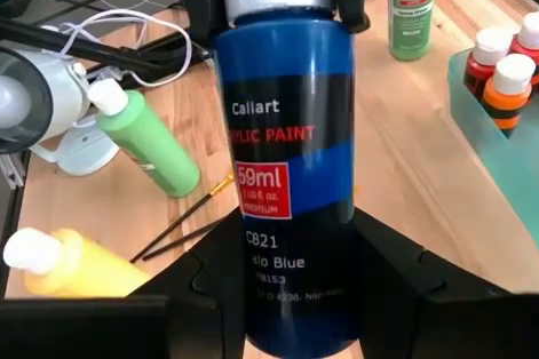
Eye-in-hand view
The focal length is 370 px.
Holding the camera still, in which sideways direction must the red bottle seen at (493,38) be moved to be centred in the image?
Answer:
left
Relative position in the image: is the small yellow bottle seen at (71,268) right or left of the small orange bottle seen at (506,94)?
Answer:
left
Relative to where the small yellow bottle seen at (71,268) is in the frame, is the red bottle seen at (493,38) up or down?
Answer:
up
With respect to the image's vertical axis, is the red bottle seen at (493,38) displaced down or up from the small orange bottle seen at (506,94)?
Answer:
up
